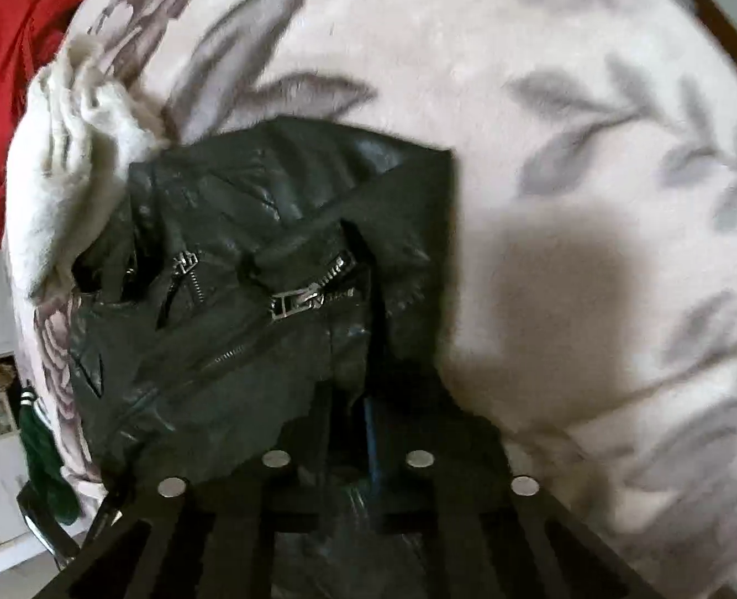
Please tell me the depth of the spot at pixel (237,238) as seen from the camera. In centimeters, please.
22.3
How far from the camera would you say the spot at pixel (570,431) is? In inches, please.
7.3
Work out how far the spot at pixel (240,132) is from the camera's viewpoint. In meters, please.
0.225
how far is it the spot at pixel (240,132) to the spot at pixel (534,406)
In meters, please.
0.285
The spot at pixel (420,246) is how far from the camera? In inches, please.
7.6
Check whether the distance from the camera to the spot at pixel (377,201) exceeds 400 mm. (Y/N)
N
